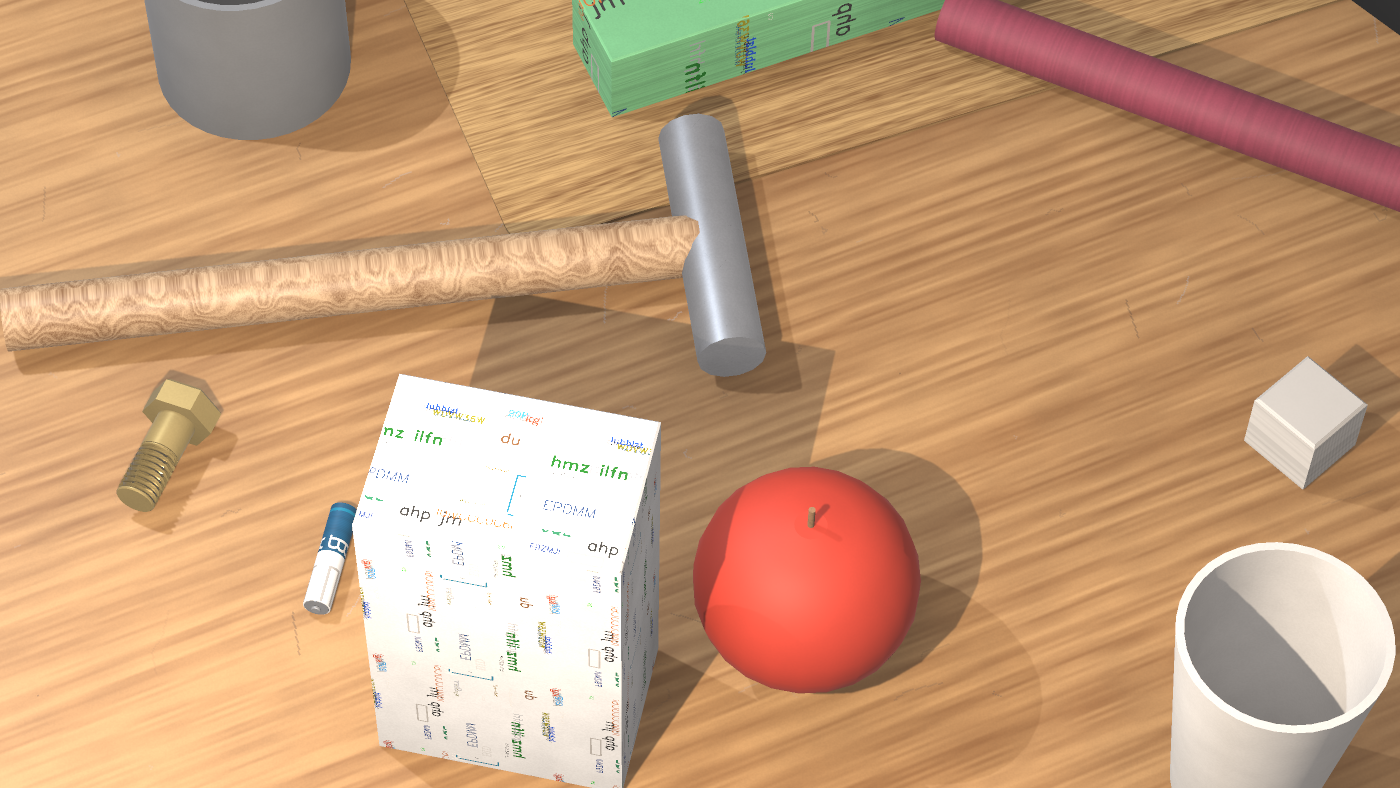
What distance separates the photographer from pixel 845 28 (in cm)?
147.5

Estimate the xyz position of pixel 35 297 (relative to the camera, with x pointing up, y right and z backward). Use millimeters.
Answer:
(37, -257, -1372)

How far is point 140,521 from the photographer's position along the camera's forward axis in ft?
4.424

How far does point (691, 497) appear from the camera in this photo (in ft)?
4.457

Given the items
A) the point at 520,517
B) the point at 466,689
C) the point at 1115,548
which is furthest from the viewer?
the point at 1115,548

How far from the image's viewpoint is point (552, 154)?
4.748 ft

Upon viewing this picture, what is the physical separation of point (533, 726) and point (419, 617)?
0.073m

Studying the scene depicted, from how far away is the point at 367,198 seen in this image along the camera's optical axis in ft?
4.709

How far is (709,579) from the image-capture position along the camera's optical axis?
4.178 ft

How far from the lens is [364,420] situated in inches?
54.16

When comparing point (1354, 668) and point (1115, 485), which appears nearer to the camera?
point (1354, 668)

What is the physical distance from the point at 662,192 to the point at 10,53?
28.0 cm

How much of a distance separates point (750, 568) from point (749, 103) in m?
0.273

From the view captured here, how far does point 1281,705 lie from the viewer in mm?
1292

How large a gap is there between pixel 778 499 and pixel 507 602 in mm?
128

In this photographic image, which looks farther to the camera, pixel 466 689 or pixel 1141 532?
pixel 1141 532

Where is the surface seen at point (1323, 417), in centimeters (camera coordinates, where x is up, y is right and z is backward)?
(-0.9, 23.6, -134.7)
